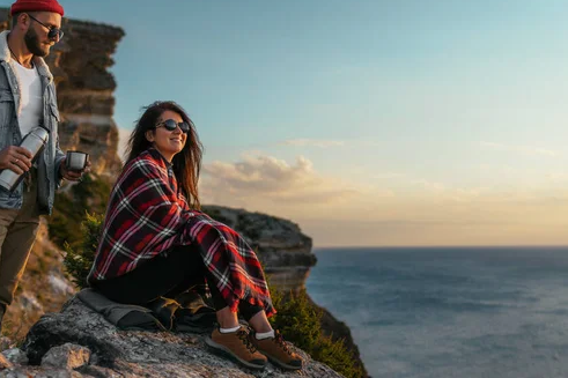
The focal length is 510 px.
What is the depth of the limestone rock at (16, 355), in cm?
398.1
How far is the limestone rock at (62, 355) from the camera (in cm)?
321.5
